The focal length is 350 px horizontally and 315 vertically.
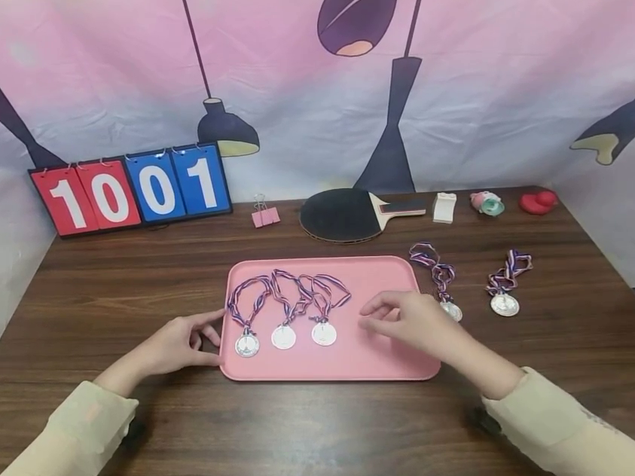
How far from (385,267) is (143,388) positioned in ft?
1.394

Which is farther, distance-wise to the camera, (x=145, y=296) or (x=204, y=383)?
(x=145, y=296)

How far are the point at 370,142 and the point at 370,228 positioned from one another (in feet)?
0.560

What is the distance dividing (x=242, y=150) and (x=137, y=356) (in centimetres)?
43.6

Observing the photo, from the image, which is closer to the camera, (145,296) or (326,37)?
(326,37)

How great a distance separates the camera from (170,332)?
0.443 metres

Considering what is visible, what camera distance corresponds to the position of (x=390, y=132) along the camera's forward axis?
620mm

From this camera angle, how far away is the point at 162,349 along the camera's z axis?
1.358ft

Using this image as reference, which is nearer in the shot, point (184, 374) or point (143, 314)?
point (184, 374)

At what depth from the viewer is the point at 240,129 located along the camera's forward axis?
2.023 ft

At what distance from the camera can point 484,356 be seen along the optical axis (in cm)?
40.5

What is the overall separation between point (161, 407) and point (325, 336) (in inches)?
10.03

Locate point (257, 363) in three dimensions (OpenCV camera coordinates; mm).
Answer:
(-87, 201, 506)

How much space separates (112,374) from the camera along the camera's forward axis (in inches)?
15.02

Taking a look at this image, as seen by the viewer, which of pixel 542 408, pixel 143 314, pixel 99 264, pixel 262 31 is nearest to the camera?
pixel 542 408

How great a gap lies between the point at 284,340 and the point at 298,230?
0.764 ft

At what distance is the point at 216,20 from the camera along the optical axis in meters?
0.443

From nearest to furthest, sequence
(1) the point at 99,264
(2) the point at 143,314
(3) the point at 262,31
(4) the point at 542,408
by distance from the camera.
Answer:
1. (4) the point at 542,408
2. (3) the point at 262,31
3. (2) the point at 143,314
4. (1) the point at 99,264

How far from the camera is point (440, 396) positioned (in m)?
0.488

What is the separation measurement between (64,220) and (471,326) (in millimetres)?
744

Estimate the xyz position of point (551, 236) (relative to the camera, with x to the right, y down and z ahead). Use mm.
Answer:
(395, -4, 673)

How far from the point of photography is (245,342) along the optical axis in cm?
52.4

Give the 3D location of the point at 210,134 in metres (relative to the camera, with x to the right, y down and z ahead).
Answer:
(-0.193, -0.209, 0.620)
